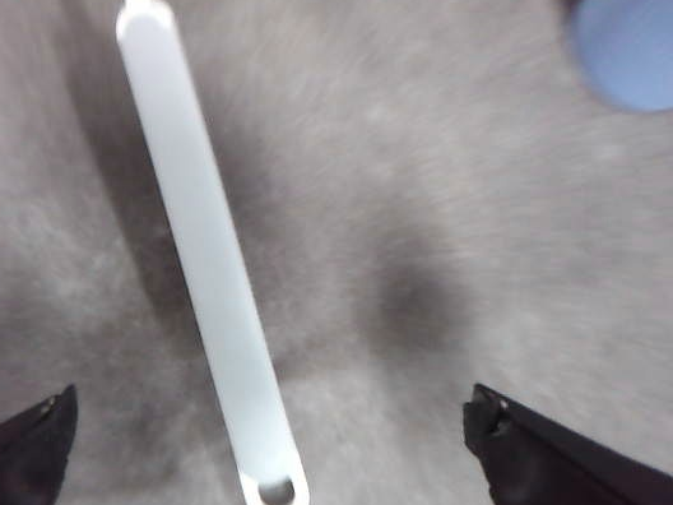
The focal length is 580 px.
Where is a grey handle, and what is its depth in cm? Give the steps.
Pixel: (205, 245)
Opposite edges: (181, 263), (240, 247)
Size in the image = √((240 - 181)² + (263 - 247)²) = 61 px
Real size ≈ 2.0 cm
Depth = focal length · real size / size in the image = 580 · 2.0 / 61 = 19.0 cm
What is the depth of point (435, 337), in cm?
19.7
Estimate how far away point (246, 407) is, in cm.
17.4
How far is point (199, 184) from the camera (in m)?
0.18
